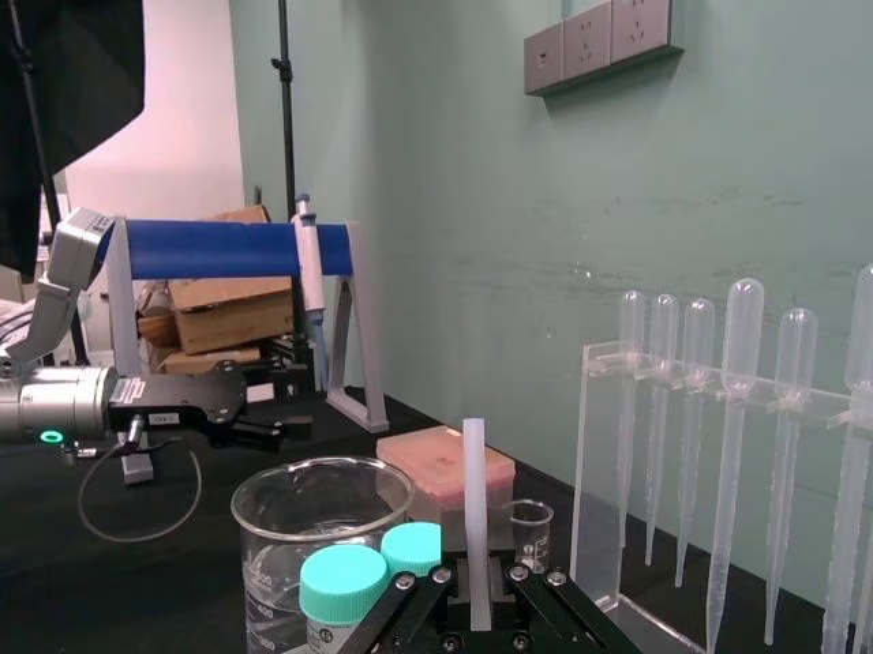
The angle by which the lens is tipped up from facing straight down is 80 deg.
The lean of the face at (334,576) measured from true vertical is 89 deg.
